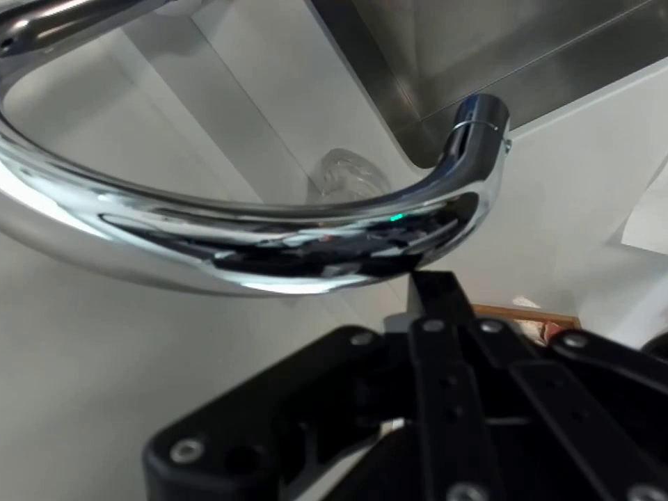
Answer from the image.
Query: How far off is pixel x=435, y=337 from pixel x=51, y=351 (cm)? Just the number.
Result: 26.5
Query: distance camera pixel x=544, y=71
In cm, please. Just the number.
Result: 60.5
Query: Looking at this photo, would you say pixel x=161, y=154 is nearer to the camera than pixel x=51, y=351?
Result: Nope.
Query: Find the distance between pixel x=560, y=180 and the camera. In cm, please. Just the number.
Result: 51.0
Query: Looking at this photo, what's the depth of pixel x=435, y=337 (cm)? Just the number.
Result: 12.1
Query: How far away does pixel x=242, y=120 sit from the point where this was shot (cm)? Just the number.
Result: 49.1
Query: Distance from pixel x=12, y=365 to pixel x=242, y=120 (cm)? Just the number.
Result: 29.5
